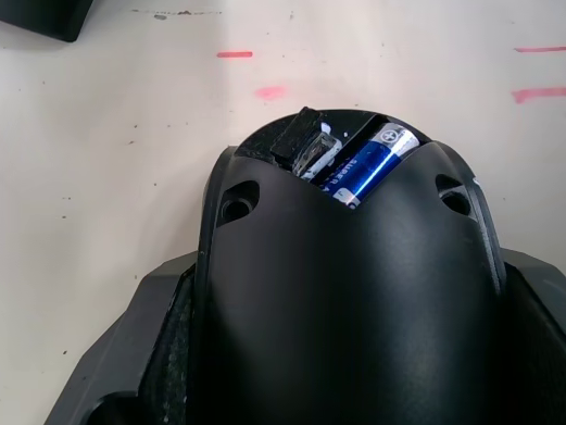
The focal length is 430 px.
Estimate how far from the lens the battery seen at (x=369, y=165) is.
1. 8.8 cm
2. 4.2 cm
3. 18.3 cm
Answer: 1
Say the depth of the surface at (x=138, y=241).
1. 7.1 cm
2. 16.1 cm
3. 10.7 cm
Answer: 3
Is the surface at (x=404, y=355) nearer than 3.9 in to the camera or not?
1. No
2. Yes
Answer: 2
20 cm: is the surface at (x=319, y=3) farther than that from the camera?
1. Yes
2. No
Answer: 2
